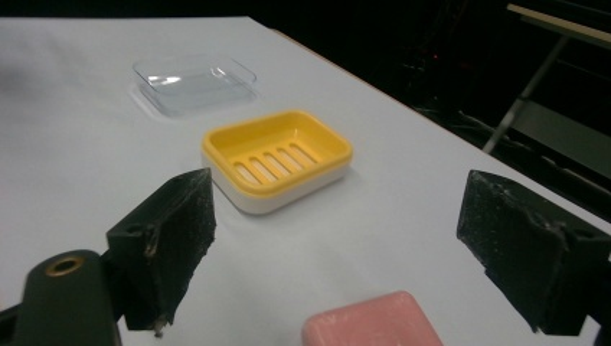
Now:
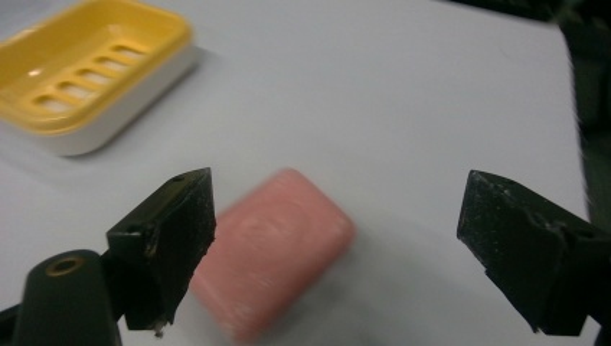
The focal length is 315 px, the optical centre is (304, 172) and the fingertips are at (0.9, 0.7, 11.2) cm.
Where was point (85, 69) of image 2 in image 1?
[269, 153]
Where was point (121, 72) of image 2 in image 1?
[293, 166]
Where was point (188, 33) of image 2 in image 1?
[349, 157]
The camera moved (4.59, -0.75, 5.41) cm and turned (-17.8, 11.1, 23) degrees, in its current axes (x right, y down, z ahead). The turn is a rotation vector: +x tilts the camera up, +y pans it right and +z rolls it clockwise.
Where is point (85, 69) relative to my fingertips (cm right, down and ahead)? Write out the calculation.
Match in image 1: (269, 153)
Lens distortion: small
Corrected for the turn = (269, 153) rotated by (17.8, -11.1, -23) degrees = (176, 79)
Parallax in x = 176 − 85 = 91 px
Pixels from centre = 176 − 304 = -128 px
Depth = (focal length × move right − pixels from centre × move ahead) ÷ parallax = (315 × 4.59 − (-128) × 5.41) ÷ 91 = (1445.85 − (-692.48)) ÷ 91 = 2138.33 ÷ 91 = 23.5 cm
Right of the camera ≈ -16.6 cm
Down from the camera ≈ -7.8 cm
Offset = (right, down, depth) − fingertips = (-16.6, -7.8, 23.5) − (0.9, 0.7, 11.2) = (-17.5, -8.5, 12.3) cm
Between the fingers? no
